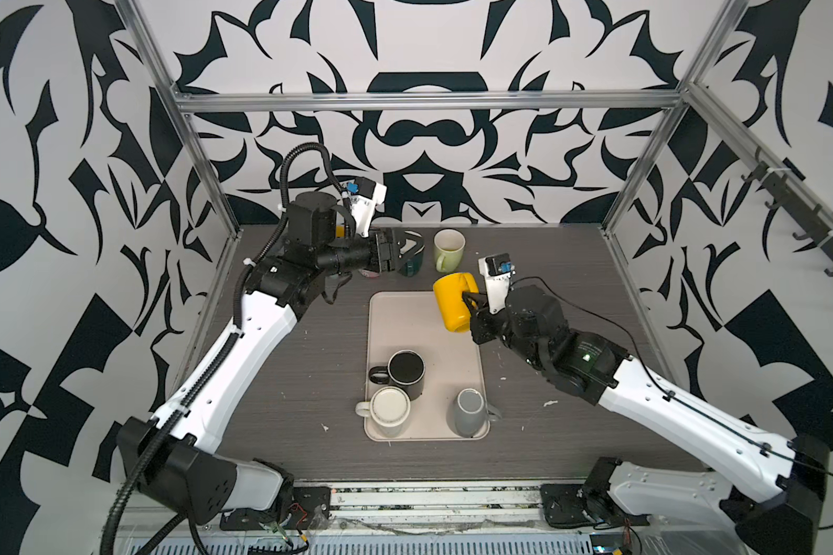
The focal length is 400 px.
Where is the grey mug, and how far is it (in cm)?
(472, 411), 77.6 cm
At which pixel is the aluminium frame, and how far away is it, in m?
(181, 103), 0.949 m
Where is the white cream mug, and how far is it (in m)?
(389, 407), 0.803 m
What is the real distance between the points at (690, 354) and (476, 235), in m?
0.64
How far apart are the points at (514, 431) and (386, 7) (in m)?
0.92
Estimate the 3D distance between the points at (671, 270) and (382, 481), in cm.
85.6
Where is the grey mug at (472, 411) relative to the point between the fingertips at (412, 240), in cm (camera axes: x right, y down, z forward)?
11.9, 32.8, 8.3
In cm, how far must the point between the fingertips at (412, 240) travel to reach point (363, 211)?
11.0
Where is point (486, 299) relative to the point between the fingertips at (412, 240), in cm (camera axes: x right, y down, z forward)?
11.8, 9.9, -5.4
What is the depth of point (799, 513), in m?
0.38
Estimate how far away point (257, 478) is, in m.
0.59
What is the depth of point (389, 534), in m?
0.73
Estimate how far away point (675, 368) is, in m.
0.98
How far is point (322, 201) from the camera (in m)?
0.54
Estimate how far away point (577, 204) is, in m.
1.22
